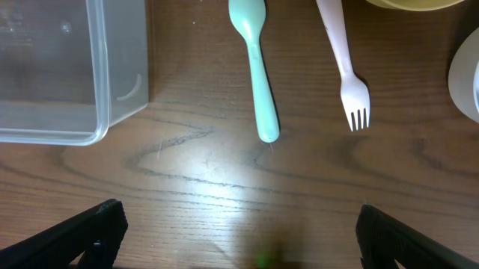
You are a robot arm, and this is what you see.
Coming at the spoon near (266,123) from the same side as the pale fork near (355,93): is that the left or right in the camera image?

Right

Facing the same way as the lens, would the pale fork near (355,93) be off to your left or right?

Right

